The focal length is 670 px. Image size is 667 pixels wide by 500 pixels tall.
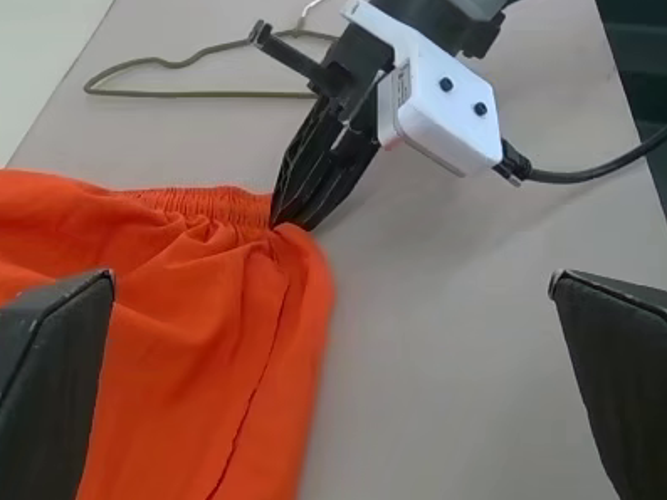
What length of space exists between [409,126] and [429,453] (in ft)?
0.444

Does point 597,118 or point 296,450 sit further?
point 597,118

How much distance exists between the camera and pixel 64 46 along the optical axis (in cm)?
54.2

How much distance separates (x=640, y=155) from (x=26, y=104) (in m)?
0.418

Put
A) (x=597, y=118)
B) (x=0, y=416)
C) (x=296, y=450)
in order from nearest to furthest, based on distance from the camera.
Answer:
(x=0, y=416)
(x=296, y=450)
(x=597, y=118)

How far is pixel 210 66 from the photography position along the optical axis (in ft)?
1.609

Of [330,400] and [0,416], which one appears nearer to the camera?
[0,416]

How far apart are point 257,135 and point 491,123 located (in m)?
0.177

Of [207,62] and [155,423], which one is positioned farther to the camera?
[207,62]

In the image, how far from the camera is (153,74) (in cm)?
49.5

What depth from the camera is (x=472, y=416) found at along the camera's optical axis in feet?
0.948

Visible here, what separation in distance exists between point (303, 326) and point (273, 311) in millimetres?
16

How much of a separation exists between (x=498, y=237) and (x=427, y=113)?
0.106 meters

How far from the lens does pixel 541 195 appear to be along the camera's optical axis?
363mm

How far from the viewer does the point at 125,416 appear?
272mm

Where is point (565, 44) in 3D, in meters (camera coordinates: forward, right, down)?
(0.449, 0.151, -0.135)

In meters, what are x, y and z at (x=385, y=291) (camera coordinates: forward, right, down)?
(0.342, 0.026, 0.020)

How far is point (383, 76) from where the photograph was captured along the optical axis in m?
0.298

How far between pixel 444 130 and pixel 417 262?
9.5 centimetres

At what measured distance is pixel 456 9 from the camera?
0.321 m

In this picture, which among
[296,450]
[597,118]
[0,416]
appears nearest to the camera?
[0,416]

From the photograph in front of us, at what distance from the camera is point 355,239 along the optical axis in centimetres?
36.6

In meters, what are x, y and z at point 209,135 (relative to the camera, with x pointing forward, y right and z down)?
(0.432, -0.081, -0.076)
